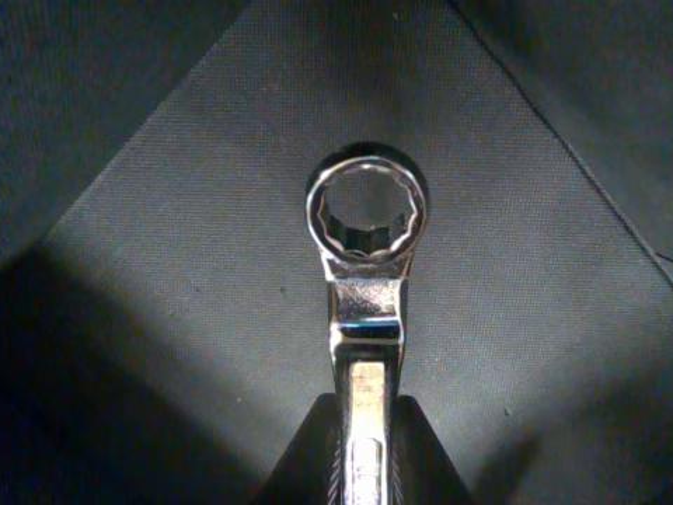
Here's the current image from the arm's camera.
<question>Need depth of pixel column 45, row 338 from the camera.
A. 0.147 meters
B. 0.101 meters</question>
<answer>A. 0.147 meters</answer>
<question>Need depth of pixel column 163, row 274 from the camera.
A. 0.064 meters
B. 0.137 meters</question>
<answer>B. 0.137 meters</answer>
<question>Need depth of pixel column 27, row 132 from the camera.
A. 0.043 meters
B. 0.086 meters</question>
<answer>B. 0.086 meters</answer>
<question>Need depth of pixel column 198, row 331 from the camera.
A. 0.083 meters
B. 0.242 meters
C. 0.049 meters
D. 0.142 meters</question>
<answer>D. 0.142 meters</answer>
